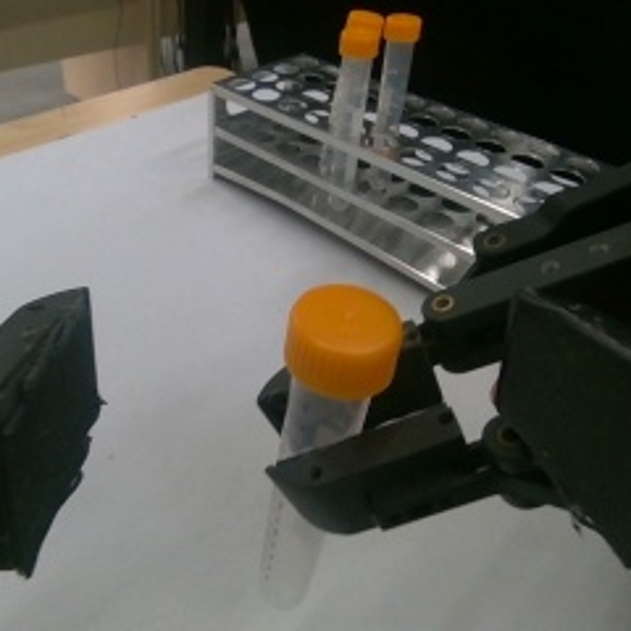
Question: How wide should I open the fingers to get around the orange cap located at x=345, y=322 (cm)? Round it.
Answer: 2 centimetres

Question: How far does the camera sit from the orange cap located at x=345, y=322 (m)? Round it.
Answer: 0.10 metres

